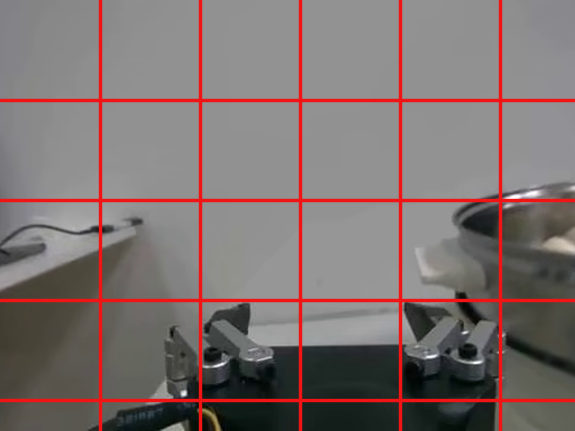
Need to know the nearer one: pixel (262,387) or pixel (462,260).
pixel (262,387)

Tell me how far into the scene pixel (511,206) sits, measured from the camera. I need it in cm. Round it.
37

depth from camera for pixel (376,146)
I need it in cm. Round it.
61

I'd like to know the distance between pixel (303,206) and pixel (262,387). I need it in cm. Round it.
51

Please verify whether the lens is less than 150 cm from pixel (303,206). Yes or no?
Yes

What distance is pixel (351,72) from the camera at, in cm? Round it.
60

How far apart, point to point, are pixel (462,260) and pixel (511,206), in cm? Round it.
14

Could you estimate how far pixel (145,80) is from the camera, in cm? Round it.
67

